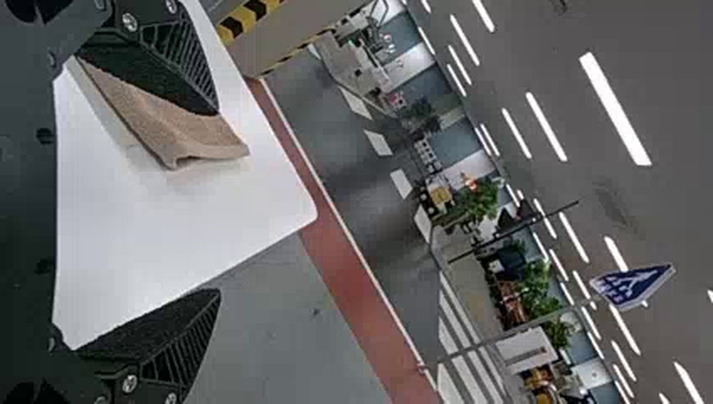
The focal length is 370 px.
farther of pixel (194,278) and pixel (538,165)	Pixel (538,165).
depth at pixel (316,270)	2.38 metres.
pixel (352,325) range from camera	2.43 metres.
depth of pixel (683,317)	4.86 metres.
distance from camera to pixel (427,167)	13.48 metres.
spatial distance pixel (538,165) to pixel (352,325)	7.10 metres.
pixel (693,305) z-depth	4.37 metres.
